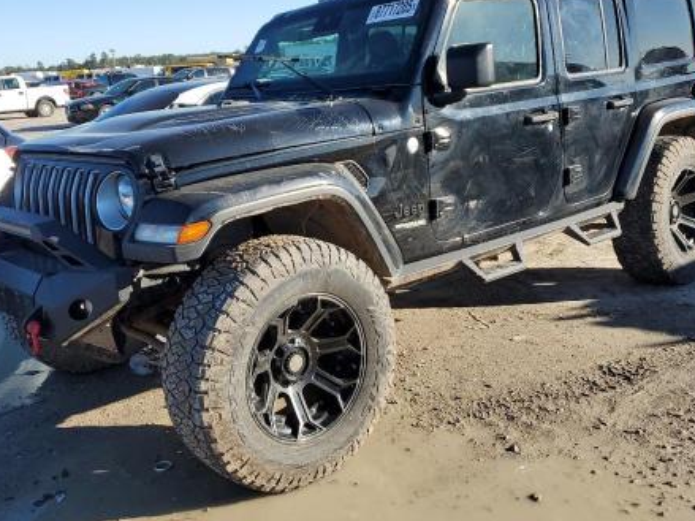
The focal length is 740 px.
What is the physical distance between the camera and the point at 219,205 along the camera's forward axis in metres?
2.68

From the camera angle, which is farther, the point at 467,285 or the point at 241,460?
the point at 467,285

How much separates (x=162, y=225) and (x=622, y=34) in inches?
129

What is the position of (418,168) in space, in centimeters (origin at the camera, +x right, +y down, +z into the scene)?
(33, -43, 344)

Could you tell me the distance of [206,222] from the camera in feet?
8.76

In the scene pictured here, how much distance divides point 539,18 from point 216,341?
2594 millimetres

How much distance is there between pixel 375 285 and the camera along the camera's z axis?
10.3ft

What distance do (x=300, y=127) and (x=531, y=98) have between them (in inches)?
57.1

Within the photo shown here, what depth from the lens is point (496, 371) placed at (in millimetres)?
3957

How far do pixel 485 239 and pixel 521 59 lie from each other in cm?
100

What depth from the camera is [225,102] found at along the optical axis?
4.13 meters

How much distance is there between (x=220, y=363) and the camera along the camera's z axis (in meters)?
2.68

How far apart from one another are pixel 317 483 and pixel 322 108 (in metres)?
1.59

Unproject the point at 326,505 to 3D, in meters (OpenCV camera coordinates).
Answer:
(-0.08, 0.93, 2.88)

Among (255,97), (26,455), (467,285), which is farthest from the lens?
(467,285)

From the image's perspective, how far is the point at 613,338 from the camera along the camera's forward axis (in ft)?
14.0

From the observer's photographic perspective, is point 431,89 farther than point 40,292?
Yes

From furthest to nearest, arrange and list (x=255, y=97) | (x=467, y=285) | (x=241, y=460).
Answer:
(x=467, y=285), (x=255, y=97), (x=241, y=460)

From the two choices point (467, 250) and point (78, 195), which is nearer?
point (78, 195)

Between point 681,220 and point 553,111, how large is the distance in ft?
5.42

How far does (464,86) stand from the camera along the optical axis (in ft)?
10.9

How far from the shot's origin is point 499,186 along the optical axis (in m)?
3.81

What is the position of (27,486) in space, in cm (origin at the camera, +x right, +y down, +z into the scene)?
(-134, 94, 313)
